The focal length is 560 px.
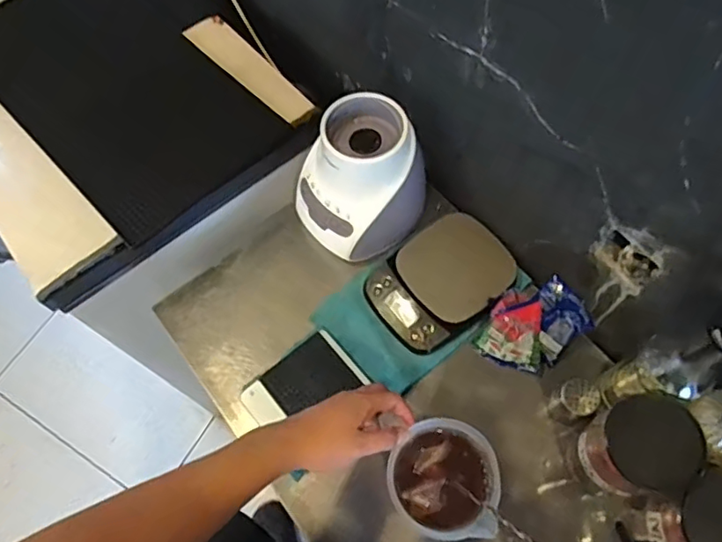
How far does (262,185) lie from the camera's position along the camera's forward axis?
0.899m

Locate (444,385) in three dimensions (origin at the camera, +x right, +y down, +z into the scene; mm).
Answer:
(112, 154, 755)

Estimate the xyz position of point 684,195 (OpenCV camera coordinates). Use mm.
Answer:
(281, -65, 488)

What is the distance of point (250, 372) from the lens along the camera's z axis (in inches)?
31.30

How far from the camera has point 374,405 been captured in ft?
1.907

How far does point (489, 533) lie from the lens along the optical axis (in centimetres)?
54.9

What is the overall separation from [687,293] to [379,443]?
1.103 feet

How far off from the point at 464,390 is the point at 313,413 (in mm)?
271

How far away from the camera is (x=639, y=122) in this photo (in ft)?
1.594

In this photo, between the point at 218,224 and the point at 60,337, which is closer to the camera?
the point at 218,224

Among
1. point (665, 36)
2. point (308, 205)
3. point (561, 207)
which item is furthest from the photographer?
point (308, 205)

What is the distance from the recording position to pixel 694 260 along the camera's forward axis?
1.743 ft

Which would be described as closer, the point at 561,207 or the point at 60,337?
the point at 561,207

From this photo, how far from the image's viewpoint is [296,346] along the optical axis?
793 millimetres

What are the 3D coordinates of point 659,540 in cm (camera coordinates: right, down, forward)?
(30.9, 27.9, 58.2)

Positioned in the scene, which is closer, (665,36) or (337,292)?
(665,36)

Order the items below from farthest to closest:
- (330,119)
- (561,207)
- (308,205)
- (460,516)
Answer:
1. (308,205)
2. (330,119)
3. (561,207)
4. (460,516)

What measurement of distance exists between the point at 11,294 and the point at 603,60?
5.389 ft

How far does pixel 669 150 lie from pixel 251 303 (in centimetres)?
57.0

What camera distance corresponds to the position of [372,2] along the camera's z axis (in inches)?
27.91

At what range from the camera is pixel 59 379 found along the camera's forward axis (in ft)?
5.078

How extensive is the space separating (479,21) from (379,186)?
236 millimetres

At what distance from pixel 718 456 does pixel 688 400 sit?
0.200 feet
